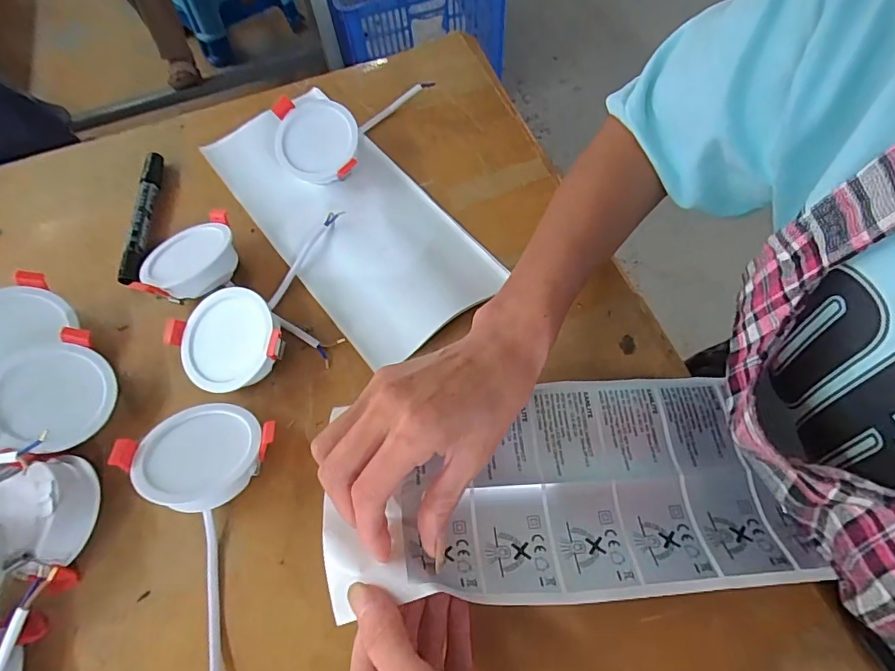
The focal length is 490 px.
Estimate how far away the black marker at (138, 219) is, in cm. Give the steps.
Edge pixels: (158, 152), (126, 286)
Physical size parallel to the image plane ≈ 11.7 cm
Apparent size = √((158 − 126)² + (286 − 152)²) = 138 px
Depth = focal length × physical size ÷ apparent size = 490 × 11.7 ÷ 138 = 41.5 cm
